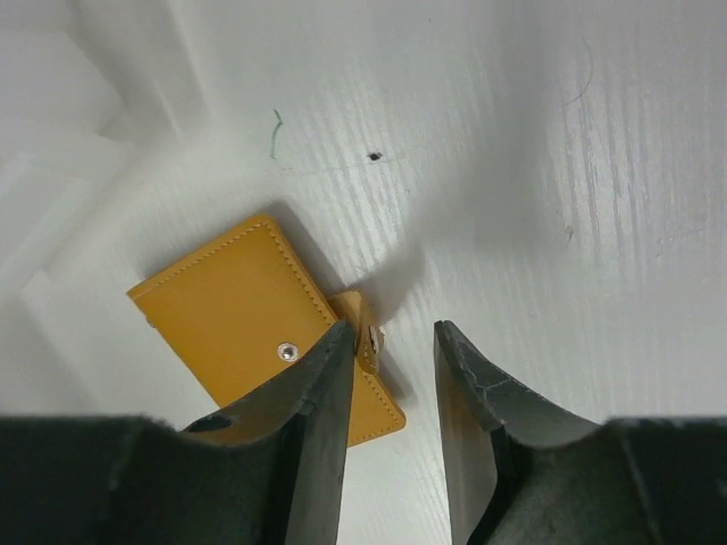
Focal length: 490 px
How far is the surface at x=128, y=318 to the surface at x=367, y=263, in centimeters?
12.2
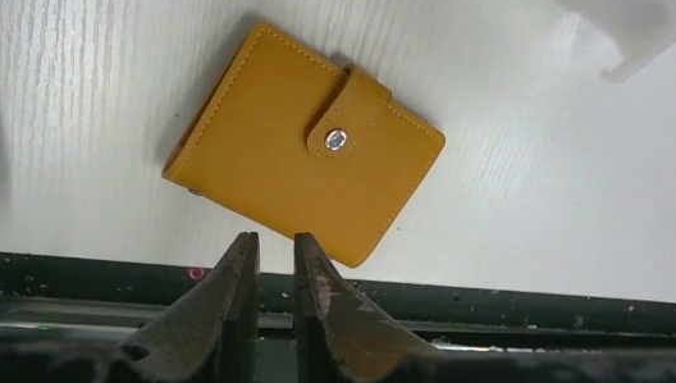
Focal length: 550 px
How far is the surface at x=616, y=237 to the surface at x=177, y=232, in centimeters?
24.2
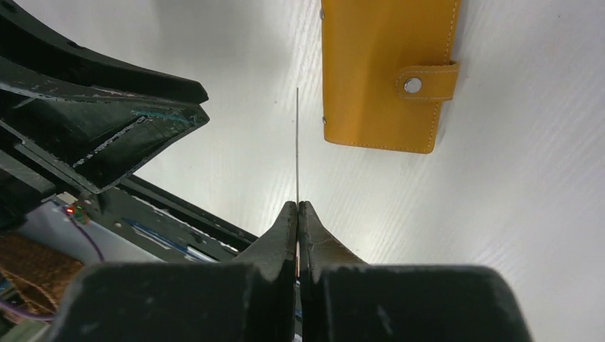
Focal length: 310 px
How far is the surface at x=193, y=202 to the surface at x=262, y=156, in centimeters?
13.8
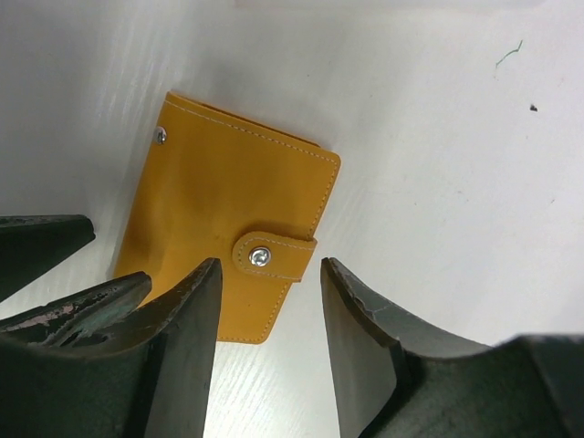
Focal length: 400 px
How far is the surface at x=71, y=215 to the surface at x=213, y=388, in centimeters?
12.5
